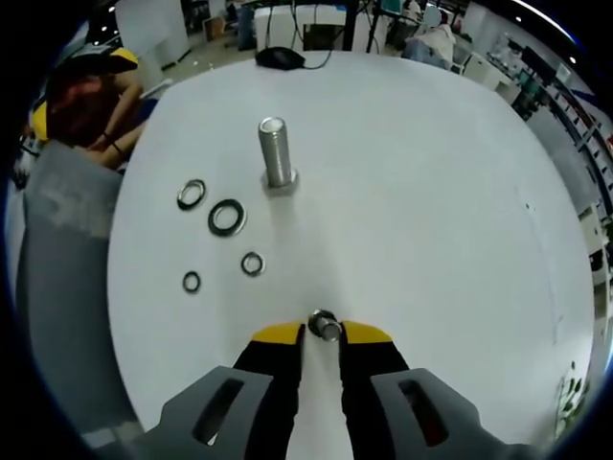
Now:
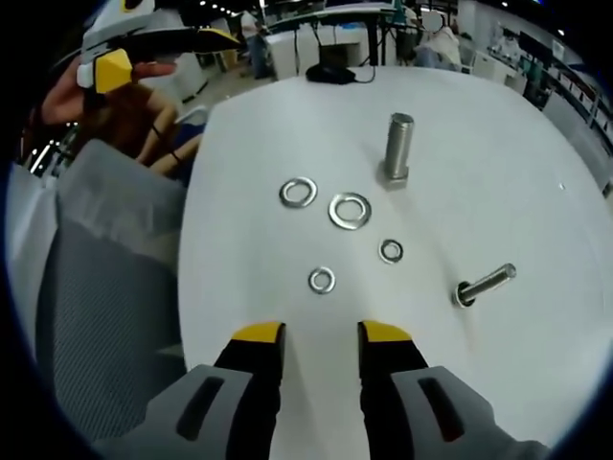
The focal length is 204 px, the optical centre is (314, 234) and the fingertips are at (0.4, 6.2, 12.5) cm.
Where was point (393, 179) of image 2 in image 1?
[274, 187]
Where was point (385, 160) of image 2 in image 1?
[267, 167]
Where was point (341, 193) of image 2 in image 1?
[225, 197]
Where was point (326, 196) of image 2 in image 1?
[211, 200]
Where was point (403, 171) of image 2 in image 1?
[285, 179]
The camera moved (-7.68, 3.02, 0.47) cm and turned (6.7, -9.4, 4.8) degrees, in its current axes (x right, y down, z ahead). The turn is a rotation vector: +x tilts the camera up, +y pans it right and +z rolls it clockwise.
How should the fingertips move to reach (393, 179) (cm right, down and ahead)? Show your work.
In image 1: (274, 187)
Lens distortion: too large to triangulate
Estimated depth ≈ 16.8 cm
Right of the camera ≈ 7.1 cm
Down from the camera ≈ -4.9 cm
From the fingertips = (right, down, depth) − fingertips = (7.1, -4.9, 16.8) − (0.4, 6.2, 12.5) = (6.7, -11.1, 4.3) cm
Between the fingers? no
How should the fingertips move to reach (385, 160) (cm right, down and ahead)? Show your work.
In image 1: (267, 167)
Lens distortion: too large to triangulate
Estimated depth ≈ 16.1 cm
Right of the camera ≈ 6.2 cm
Down from the camera ≈ -6.4 cm
From the fingertips = (right, down, depth) − fingertips = (6.2, -6.4, 16.1) − (0.4, 6.2, 12.5) = (5.8, -12.6, 3.6) cm
Between the fingers? no
